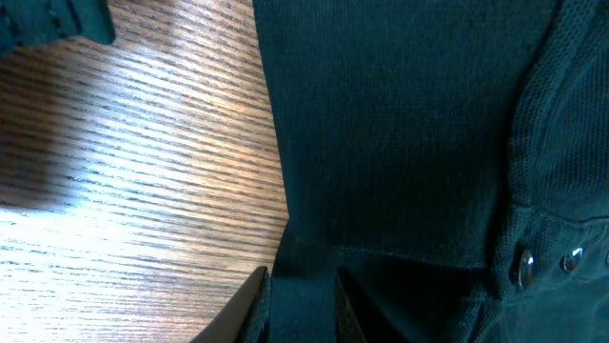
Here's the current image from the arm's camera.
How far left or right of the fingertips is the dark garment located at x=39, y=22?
Left 1.7 in
